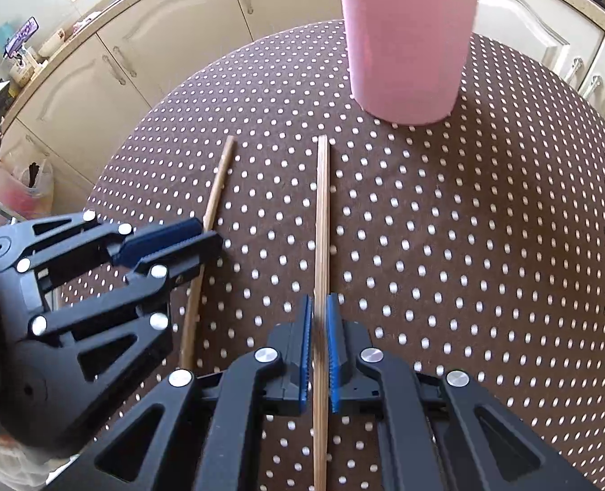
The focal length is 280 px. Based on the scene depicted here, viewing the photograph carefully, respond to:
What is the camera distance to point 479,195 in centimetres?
14.9

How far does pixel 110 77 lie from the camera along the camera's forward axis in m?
0.604

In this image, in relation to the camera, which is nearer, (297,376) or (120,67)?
(297,376)

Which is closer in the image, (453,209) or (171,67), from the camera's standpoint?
(453,209)

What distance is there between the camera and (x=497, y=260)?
0.444 feet

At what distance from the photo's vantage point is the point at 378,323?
0.455 ft

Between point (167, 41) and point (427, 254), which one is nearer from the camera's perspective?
point (427, 254)

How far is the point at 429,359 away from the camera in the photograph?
12.8 centimetres

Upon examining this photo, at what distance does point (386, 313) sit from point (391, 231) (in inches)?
1.85

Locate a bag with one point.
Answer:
[29, 184]

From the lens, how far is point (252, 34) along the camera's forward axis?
69.9 centimetres

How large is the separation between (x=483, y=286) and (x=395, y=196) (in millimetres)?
77

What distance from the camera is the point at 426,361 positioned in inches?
5.02

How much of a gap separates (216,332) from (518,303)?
182 mm

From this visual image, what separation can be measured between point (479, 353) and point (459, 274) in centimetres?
4.8

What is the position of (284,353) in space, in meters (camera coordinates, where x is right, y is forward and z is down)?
(-0.006, 0.087, 0.036)

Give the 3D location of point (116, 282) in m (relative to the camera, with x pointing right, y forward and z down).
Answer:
(-0.145, 0.178, 0.030)

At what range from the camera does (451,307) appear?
0.438 feet
